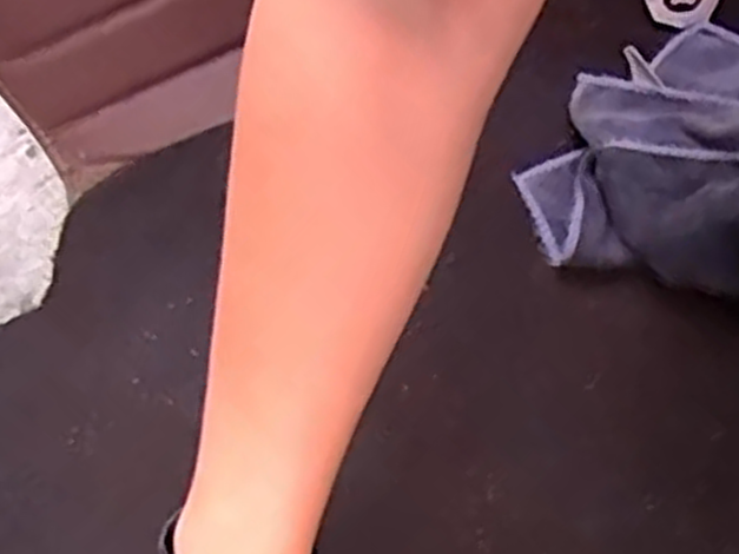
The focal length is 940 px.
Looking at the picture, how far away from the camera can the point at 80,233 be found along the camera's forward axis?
0.579 metres

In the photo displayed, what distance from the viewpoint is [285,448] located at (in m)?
0.331

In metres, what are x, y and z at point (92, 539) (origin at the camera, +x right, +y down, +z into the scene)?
(-0.139, 0.136, 0.504)

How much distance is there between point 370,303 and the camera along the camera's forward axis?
31.9 cm

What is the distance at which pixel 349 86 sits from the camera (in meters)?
0.279

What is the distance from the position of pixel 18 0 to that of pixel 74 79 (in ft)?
0.175

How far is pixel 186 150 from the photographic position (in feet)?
1.944

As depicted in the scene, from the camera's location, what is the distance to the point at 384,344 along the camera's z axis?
0.333 m

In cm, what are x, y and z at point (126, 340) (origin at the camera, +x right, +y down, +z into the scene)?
(-13.3, 3.6, 55.1)

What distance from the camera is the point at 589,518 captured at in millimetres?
423

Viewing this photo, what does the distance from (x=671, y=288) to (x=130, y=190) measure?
328mm

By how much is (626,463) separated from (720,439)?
0.156 ft

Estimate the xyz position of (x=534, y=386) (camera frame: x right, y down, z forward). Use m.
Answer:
(0.084, 0.054, 0.459)

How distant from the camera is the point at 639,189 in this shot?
470 millimetres

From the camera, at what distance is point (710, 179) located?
457 millimetres
